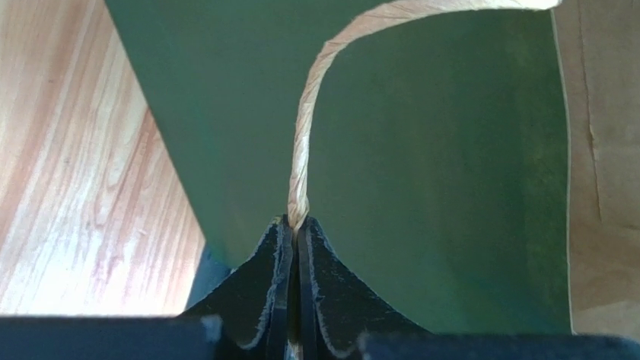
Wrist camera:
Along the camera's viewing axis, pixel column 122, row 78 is 296 millimetres out.
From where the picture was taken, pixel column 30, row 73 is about 265 millimetres away.
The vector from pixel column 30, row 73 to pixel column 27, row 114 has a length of 23 millimetres.
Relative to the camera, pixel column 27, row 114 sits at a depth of 267 millimetres.
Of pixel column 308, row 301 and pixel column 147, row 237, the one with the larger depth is pixel column 147, row 237.
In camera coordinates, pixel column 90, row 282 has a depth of 302 millimetres.
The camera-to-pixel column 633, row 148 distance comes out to 198 millimetres.
